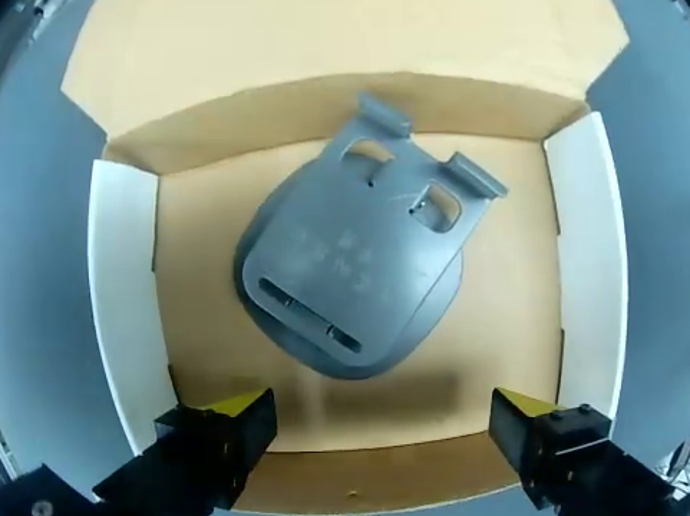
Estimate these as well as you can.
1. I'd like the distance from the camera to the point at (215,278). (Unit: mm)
Roughly 136 mm.
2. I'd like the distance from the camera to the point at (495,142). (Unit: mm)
Roughly 124 mm.
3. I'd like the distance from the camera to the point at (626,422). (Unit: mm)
Roughly 110 mm.
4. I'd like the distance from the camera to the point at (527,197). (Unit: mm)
Roughly 120 mm.
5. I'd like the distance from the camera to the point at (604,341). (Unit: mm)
Roughly 92 mm.
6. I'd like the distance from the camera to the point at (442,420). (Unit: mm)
Roughly 123 mm.
